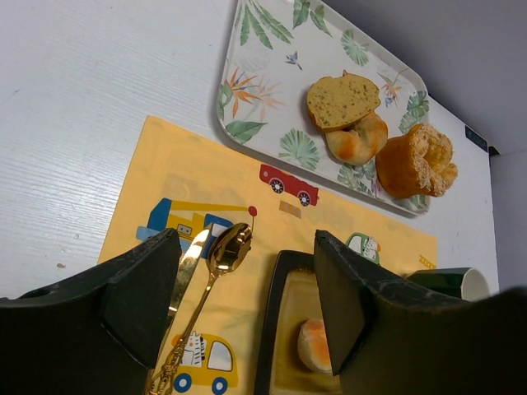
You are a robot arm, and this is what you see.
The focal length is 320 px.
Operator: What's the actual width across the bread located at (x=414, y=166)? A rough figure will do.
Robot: The bread located at (x=414, y=166): about 12 cm.
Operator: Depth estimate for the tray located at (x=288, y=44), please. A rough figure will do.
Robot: The tray located at (x=288, y=44) sits about 50 cm away.
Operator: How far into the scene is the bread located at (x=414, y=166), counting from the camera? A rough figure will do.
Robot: It's 49 cm away.
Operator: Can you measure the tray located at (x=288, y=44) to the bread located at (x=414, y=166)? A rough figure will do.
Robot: About 27 cm.
